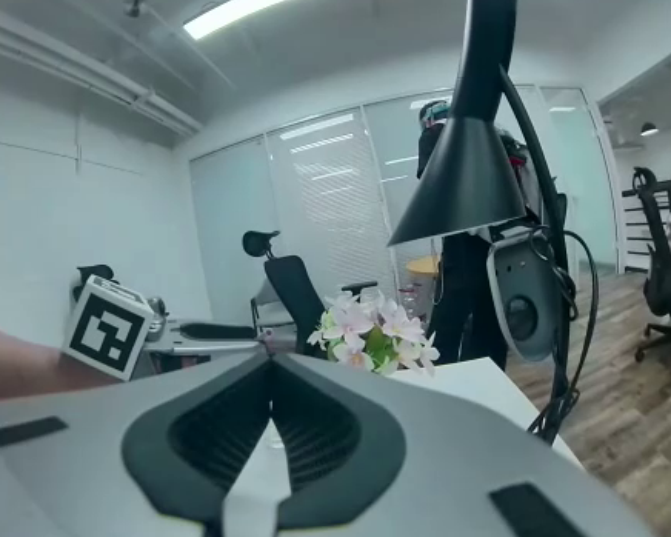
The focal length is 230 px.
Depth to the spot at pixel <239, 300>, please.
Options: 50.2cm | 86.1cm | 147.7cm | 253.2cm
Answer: 253.2cm
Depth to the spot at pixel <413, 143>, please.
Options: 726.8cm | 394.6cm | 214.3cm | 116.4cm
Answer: 214.3cm
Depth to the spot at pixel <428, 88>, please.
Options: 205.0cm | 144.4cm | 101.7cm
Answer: 205.0cm
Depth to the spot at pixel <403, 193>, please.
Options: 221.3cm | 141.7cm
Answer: 221.3cm
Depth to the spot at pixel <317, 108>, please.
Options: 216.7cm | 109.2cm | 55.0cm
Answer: 216.7cm
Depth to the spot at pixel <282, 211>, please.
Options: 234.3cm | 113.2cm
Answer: 234.3cm
